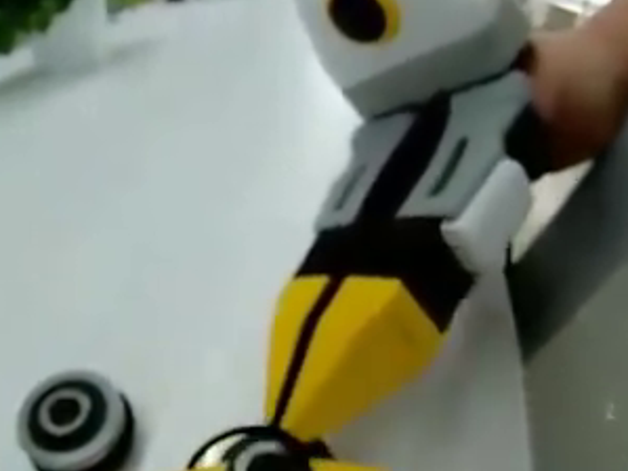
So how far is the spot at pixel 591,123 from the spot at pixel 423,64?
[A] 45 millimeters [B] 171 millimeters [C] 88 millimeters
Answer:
[C] 88 millimeters
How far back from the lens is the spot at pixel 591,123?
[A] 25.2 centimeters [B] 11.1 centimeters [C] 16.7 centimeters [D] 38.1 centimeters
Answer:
[C] 16.7 centimeters
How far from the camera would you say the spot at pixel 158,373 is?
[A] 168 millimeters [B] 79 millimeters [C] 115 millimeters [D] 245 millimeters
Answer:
[A] 168 millimeters
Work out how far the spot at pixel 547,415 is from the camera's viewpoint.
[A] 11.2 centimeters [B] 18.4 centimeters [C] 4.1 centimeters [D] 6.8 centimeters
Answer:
[B] 18.4 centimeters
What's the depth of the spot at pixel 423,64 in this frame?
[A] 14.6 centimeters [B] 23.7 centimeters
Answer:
[A] 14.6 centimeters
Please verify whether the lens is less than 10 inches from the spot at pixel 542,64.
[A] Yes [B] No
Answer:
[A] Yes
